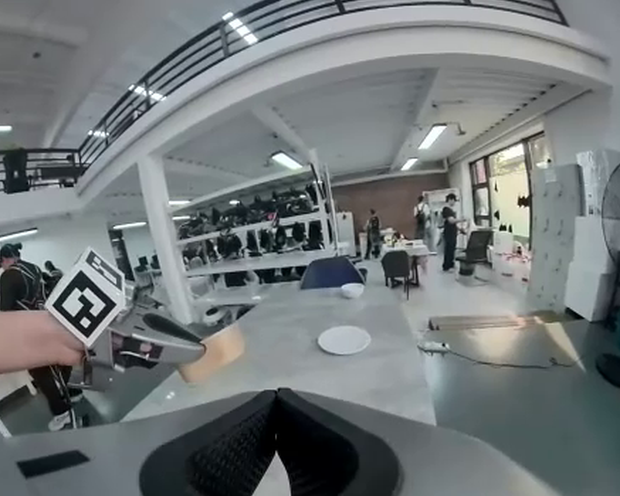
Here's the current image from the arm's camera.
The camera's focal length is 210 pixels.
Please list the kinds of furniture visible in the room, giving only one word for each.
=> Tables, chairs, shelves
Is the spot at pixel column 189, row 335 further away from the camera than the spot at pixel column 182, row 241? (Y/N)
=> N.
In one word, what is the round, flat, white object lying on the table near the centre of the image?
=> Plate
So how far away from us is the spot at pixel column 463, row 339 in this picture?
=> 1.55 meters.
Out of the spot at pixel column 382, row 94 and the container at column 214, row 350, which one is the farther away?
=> The spot at pixel column 382, row 94.
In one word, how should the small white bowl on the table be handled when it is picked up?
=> Gently
